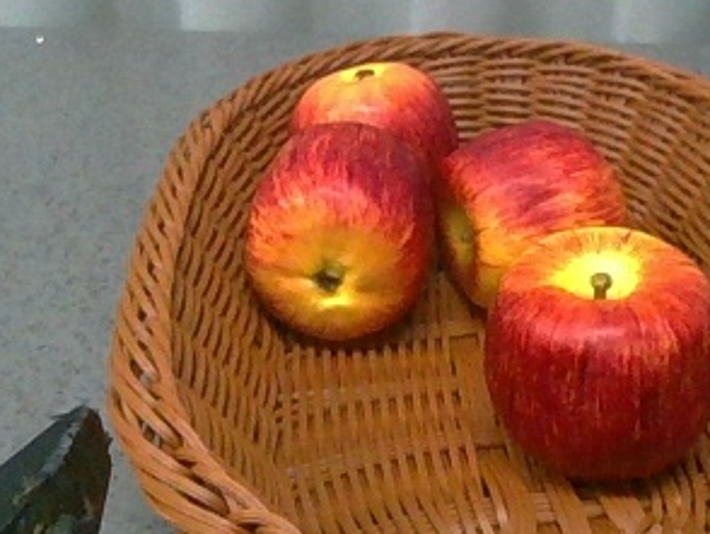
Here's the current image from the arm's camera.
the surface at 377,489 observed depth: 0.281 meters
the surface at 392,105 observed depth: 0.362 meters
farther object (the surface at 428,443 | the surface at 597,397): the surface at 428,443
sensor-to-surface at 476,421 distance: 0.306 meters
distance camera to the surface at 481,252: 0.334 meters
